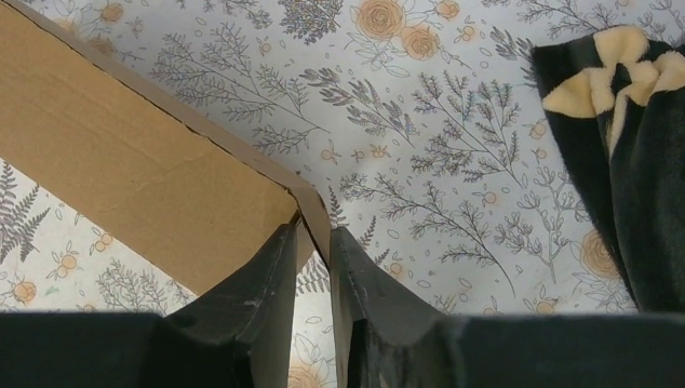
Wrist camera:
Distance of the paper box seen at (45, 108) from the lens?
20.1cm
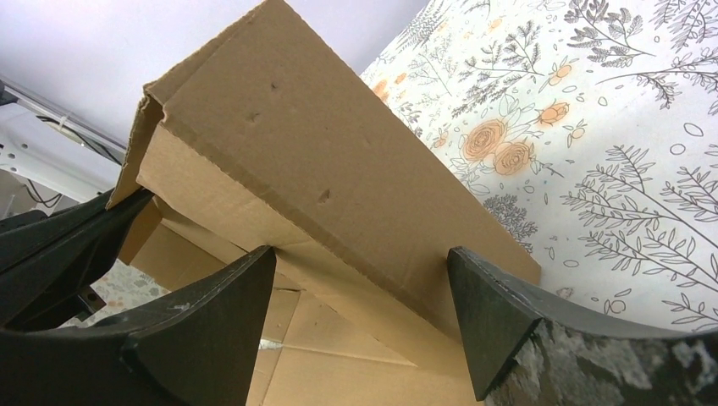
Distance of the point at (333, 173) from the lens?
12.6cm
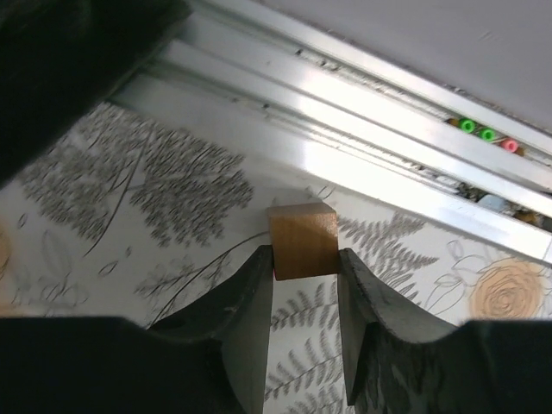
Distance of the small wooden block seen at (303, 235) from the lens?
13.9cm
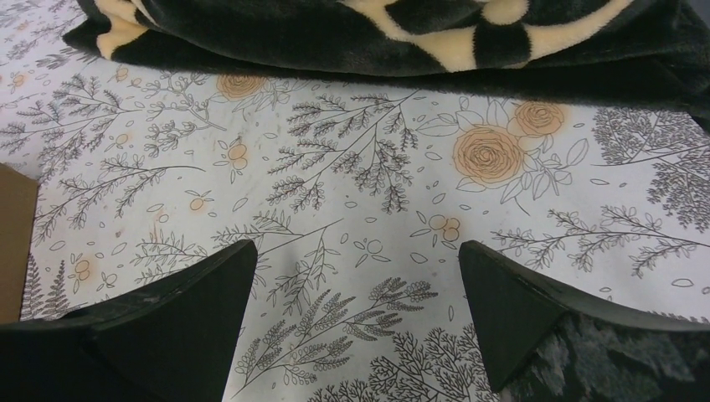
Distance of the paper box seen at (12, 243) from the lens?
22.2cm
